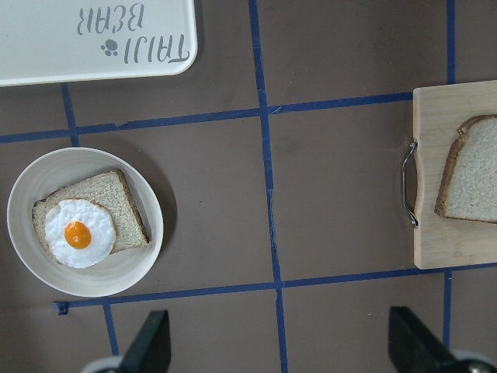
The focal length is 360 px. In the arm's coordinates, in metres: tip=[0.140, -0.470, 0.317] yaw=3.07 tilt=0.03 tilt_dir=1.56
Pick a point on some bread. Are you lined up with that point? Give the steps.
Bread: pixel (468, 186)
Going straight down, the gripper lands at: (259, 196)
Error right in the image ≈ 0.261 m
Error up in the image ≈ 0.011 m
Image right, in the arm's axes = (cos(yaw), sin(yaw)) = (cos(3.07), sin(3.07)) = (-0.997, 0.072)
Image up, in the arm's axes = (-sin(yaw), cos(yaw)) = (-0.072, -0.997)
Move = error right × image right + error up × image up = 0.261 × (-0.997, 0.072) + 0.011 × (-0.072, -0.997) = (-0.261, 0.008) m
Goal = tip + move = (0.140, -0.470) + (-0.261, 0.008) = (-0.121, -0.462) m
Length of the move = √((-0.261)² + 0.008²) = 0.261 m
Lined up (within 0.02 m)? 0.261 ≥ 0.02, so no
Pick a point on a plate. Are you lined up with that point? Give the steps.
Plate: pixel (66, 166)
Going straight down, the gripper lands at: (259, 196)
Error right in the image ≈ -0.242 m
Error up in the image ≈ 0.048 m
Image right, in the arm's axes = (cos(yaw), sin(yaw)) = (cos(3.07), sin(3.07)) = (-0.997, 0.072)
Image up, in the arm's axes = (-sin(yaw), cos(yaw)) = (-0.072, -0.997)
Move = error right × image right + error up × image up = -0.242 × (-0.997, 0.072) + 0.048 × (-0.072, -0.997) = (0.238, -0.065) m
Goal = tip + move = (0.140, -0.470) + (0.238, -0.065) = (0.378, -0.535) m
Length of the move = √(0.238² + (-0.065)²) = 0.247 m
Lined up (within 0.02 m)? 0.247 ≥ 0.02, so no
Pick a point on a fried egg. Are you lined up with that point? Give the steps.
Fried egg: pixel (80, 231)
Going straight down, the gripper lands at: (259, 196)
Error right in the image ≈ -0.227 m
Error up in the image ≈ -0.033 m
Image right, in the arm's axes = (cos(yaw), sin(yaw)) = (cos(3.07), sin(3.07)) = (-0.997, 0.072)
Image up, in the arm's axes = (-sin(yaw), cos(yaw)) = (-0.072, -0.997)
Move = error right × image right + error up × image up = -0.227 × (-0.997, 0.072) + (-0.033) × (-0.072, -0.997) = (0.229, 0.017) m
Goal = tip + move = (0.140, -0.470) + (0.229, 0.017) = (0.369, -0.453) m
Length of the move = √(0.229² + 0.017²) = 0.230 m
Lined up (within 0.02 m)? 0.230 ≥ 0.02, so no
